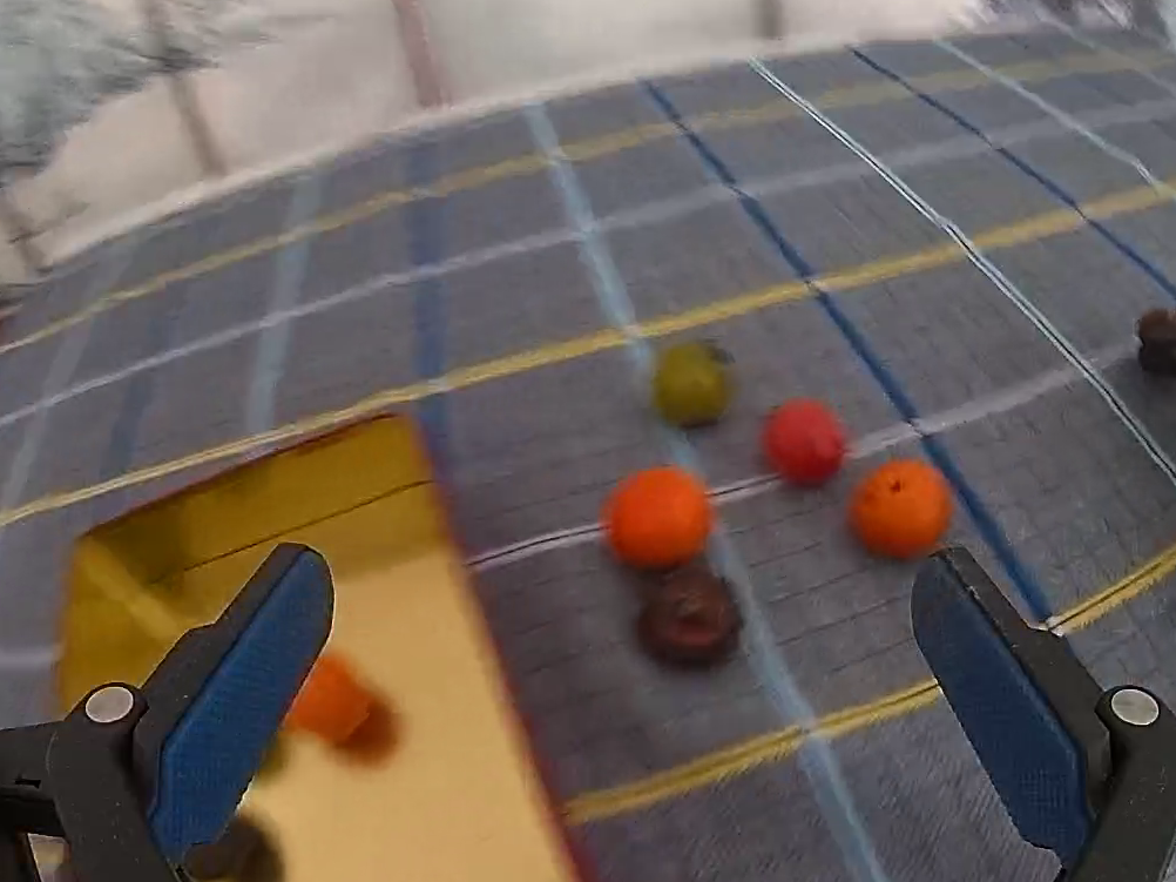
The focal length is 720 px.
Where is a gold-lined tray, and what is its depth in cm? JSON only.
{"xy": [406, 522], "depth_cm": 30.0}
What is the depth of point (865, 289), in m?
0.375
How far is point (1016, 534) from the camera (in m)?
0.252
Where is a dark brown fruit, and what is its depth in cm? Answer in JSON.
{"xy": [688, 613], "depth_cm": 23.2}
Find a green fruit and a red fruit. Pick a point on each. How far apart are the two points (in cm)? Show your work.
Green fruit: pixel (688, 381), depth ≈ 30.5 cm
Red fruit: pixel (804, 441), depth ≈ 27.7 cm
Gap in the image plane ≈ 4.9 cm
Depth gap = 30.5 - 27.7 = 2.8 cm
Total distance = sqrt(gap in the image plane^2 + depth gap^2) = sqrt(4.9^2 + 2.8^2) = 5.6 cm
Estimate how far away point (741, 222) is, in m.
0.437
